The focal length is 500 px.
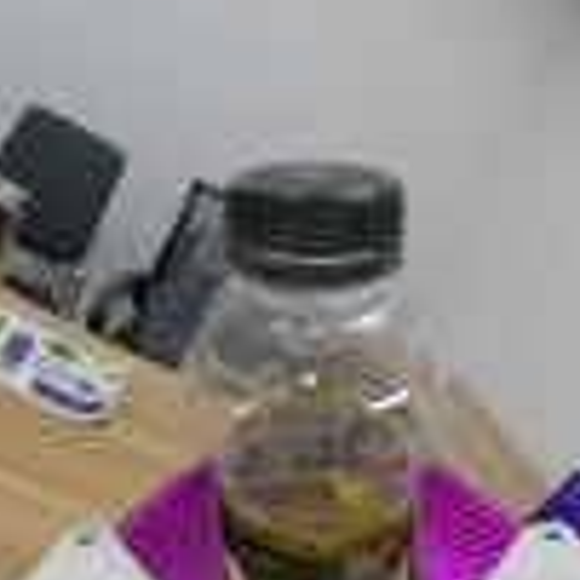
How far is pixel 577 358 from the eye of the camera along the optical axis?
52.05 inches

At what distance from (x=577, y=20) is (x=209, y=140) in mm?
1738

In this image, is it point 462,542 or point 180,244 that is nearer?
point 462,542

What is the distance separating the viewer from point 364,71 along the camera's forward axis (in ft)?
5.532

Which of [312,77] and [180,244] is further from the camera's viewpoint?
[312,77]

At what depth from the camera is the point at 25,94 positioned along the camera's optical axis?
1.454 metres

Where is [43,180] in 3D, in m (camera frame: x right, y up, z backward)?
(-0.723, 0.308, -1.312)

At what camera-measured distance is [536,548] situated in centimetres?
8.6

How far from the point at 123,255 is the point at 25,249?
44.9cm

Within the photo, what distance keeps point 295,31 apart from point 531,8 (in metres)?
1.057

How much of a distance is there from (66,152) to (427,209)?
1.360 metres

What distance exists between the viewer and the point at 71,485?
0.410m

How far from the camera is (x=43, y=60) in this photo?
4.666ft

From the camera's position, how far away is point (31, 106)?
4.242 feet

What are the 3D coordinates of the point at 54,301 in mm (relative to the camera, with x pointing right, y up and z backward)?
(-762, -43, -1498)

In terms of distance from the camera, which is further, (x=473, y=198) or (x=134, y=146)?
(x=473, y=198)

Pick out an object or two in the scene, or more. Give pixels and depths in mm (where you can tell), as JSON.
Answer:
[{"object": "black office chair", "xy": [66, 186], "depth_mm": 1333}, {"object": "clear plastic bottle", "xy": [307, 404]}, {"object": "black cap", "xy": [312, 209]}]

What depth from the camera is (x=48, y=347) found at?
1.876 feet
